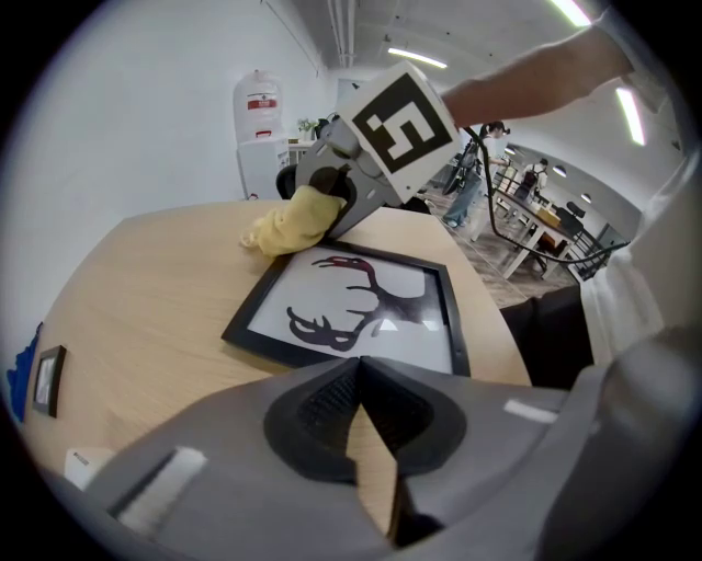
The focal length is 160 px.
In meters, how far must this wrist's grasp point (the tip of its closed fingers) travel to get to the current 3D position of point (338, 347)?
0.023

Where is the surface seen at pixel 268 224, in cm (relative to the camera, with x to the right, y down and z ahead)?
(-8.9, -6.0, 16.1)

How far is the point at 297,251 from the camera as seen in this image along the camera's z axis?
7.63 inches

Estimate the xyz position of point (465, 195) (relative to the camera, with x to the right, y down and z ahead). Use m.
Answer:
(1.749, -1.309, 2.096)

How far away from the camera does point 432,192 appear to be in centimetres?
336.5

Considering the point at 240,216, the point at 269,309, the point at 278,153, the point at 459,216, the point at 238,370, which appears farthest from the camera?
the point at 459,216

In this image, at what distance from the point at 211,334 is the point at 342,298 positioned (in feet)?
0.424

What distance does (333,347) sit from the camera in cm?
12.2

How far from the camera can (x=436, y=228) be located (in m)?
0.293

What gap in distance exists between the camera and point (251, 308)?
132 millimetres

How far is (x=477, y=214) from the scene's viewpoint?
2205 mm

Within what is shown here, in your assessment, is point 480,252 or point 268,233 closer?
point 268,233

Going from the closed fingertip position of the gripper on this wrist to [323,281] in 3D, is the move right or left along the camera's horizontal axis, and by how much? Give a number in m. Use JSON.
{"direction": "left", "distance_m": 0.037}

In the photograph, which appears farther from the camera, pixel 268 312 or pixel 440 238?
pixel 440 238

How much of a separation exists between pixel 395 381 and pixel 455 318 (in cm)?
11.2

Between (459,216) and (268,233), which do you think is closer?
(268,233)

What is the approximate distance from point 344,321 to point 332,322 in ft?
0.034

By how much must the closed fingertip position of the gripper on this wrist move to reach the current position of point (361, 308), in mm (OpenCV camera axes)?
(1, -28, 40)

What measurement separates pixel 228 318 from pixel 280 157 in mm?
1286

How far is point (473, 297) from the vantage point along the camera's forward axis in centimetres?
18.2

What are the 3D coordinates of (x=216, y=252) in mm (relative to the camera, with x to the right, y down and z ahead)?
(-189, -39, 193)

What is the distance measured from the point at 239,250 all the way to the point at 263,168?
1.142 metres

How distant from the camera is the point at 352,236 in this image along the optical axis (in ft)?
0.789

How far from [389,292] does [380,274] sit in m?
0.025

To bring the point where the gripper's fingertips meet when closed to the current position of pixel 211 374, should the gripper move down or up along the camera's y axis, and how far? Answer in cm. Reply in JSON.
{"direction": "down", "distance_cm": 2.3}

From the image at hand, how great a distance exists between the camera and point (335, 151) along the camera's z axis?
13.6 cm

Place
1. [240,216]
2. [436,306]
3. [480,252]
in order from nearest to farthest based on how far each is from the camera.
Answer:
1. [436,306]
2. [240,216]
3. [480,252]
